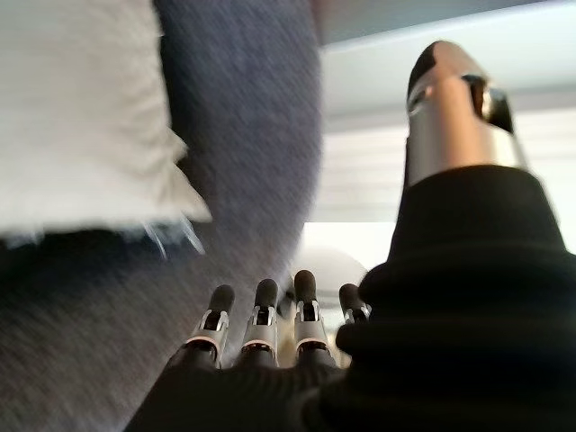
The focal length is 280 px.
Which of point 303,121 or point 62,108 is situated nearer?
point 62,108

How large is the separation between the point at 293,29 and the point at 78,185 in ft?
1.171

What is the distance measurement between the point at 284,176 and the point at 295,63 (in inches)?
6.72

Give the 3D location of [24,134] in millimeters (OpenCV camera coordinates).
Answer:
(-180, -61, 189)

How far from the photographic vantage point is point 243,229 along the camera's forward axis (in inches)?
15.70

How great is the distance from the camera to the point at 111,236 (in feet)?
1.290

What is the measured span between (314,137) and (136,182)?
28.0 cm

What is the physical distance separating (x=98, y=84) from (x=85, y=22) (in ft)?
0.138

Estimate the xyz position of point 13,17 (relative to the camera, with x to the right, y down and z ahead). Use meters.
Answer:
(-0.175, -0.132, 0.171)

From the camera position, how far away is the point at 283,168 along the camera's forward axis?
1.413 feet

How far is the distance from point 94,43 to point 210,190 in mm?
229

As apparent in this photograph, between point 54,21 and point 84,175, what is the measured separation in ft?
0.353

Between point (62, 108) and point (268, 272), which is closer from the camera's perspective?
point (62, 108)

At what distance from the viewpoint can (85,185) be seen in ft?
0.744

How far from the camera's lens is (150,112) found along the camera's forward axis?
26.2 cm

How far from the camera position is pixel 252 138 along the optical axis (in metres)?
0.429

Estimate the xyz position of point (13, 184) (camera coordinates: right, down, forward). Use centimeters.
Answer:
(-19.3, -2.7, 19.4)

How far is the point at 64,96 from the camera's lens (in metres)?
0.202

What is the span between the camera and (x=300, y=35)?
0.407 metres

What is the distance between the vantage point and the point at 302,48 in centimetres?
41.4

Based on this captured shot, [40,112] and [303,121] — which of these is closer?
[40,112]
